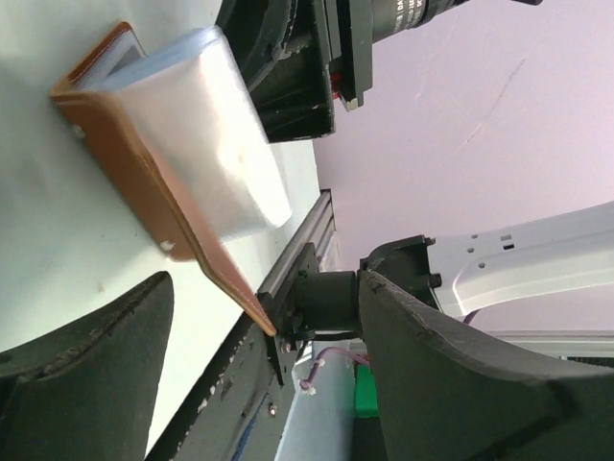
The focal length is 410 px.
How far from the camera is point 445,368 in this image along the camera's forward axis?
7.9cm

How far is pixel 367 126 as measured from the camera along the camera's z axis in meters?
0.68

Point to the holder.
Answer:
(138, 177)

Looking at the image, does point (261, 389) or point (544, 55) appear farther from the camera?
point (544, 55)

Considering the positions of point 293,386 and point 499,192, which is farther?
point 499,192

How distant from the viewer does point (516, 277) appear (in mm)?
360

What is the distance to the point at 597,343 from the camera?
2.334ft

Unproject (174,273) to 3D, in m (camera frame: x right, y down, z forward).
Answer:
(-0.076, 0.024, 0.228)

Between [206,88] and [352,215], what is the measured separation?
600mm

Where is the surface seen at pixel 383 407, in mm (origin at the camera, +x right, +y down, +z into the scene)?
(22, 51, 120)

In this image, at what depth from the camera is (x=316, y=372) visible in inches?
19.37

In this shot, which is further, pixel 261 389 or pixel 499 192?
pixel 499 192

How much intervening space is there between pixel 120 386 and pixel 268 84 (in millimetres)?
167

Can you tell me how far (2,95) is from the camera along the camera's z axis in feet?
0.43

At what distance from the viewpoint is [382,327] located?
0.12 metres

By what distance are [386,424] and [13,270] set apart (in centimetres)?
12.9

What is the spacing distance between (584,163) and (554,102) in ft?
0.34

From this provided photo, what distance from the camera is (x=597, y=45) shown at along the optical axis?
1.924ft
